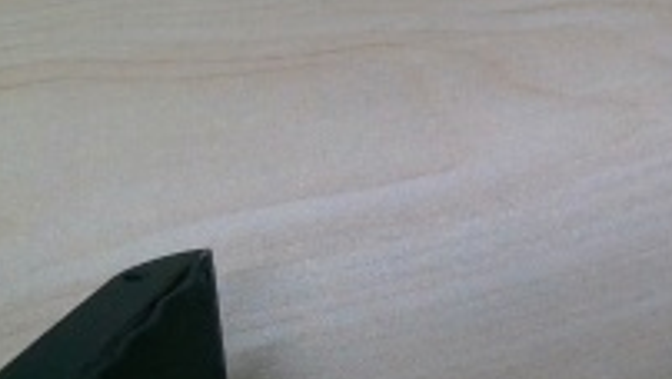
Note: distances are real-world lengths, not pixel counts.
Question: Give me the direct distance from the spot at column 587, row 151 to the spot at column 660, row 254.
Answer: 22 millimetres

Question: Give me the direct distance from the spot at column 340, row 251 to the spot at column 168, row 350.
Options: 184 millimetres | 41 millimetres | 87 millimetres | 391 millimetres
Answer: 41 millimetres

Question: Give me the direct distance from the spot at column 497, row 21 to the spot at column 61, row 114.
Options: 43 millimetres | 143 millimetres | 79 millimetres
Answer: 79 millimetres

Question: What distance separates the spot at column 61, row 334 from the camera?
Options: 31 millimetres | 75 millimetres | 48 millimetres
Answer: 75 millimetres

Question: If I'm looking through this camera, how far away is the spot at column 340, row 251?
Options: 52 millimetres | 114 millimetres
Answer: 114 millimetres

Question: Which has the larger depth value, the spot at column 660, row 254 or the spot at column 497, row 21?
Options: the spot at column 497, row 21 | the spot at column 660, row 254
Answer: the spot at column 497, row 21

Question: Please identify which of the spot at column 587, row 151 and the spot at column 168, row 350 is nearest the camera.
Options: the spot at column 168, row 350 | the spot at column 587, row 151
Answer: the spot at column 168, row 350

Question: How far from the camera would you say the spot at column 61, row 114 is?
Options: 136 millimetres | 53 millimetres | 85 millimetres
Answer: 136 millimetres

